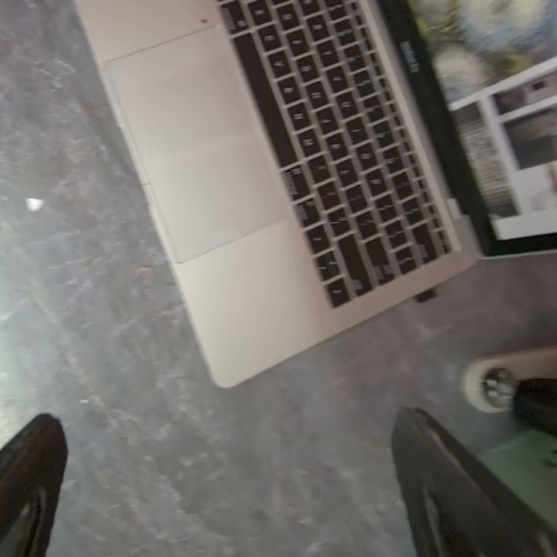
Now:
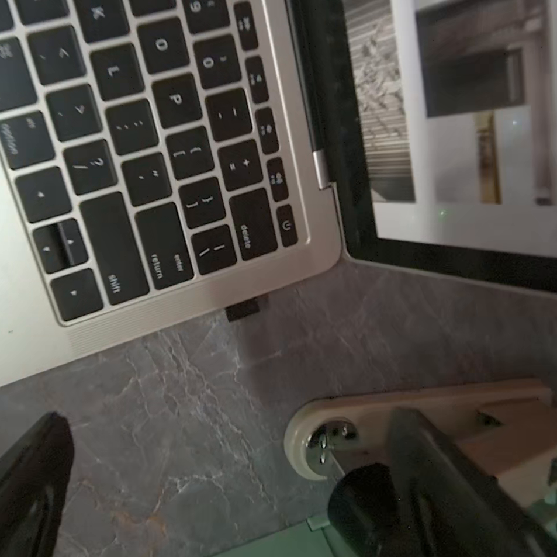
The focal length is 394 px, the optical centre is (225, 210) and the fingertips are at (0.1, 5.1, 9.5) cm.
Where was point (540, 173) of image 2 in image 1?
out of view
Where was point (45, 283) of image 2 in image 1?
[322, 287]
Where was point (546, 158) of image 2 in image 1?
out of view
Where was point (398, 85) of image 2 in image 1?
[497, 157]
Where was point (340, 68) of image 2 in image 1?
[460, 153]
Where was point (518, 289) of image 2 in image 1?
out of view
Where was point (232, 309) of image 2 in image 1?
[419, 296]
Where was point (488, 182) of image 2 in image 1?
out of view
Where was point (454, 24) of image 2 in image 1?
[522, 127]
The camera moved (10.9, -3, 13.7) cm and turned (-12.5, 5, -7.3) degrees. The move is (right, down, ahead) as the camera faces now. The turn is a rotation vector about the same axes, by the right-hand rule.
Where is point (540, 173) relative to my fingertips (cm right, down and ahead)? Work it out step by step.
Match in image 1: out of view, so can't triangulate
Depth by eye ≈ 11.0 cm
Right of the camera = (x − centre x) × depth / focal length = (540 − 225) × 11.0 / 394 = 8.8 cm
Down from the camera = (y − centre y) × depth / focal length = (173 − 210) × 11.0 / 394 = -1.0 cm
Offset = (right, down, depth) − fingertips = (8.8, -1.0, 11.0) − (0.1, 5.1, 9.5) = (8.7, -6.1, 1.5) cm
Between the fingers? no
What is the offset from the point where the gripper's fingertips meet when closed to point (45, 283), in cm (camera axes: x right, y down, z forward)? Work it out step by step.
Match in image 1: (322, 287)
Lens distortion: small
Without the rotation = (322, 287) rotated by (12.5, -5, 7.3) degrees = (280, 209)
Disparity in x = 280 − 45 = 235 px
Pixels from centre = 280 − 225 = 55 px
Depth = (focal length × move right − pixels from centre × move ahead) / disparity = (394 × 10.9 − 55 × 13.7) / 235 = (4294.6 − 753.5) / 235 = 3541.1 / 235 = 15.1 cm
Right of the camera ≈ -6.9 cm
Down from the camera ≈ 2.6 cm
Offset = (right, down, depth) − fingertips = (-6.9, 2.6, 15.1) − (0.1, 5.1, 9.5) = (-7.0, -2.5, 5.6) cm
Between the fingers? no
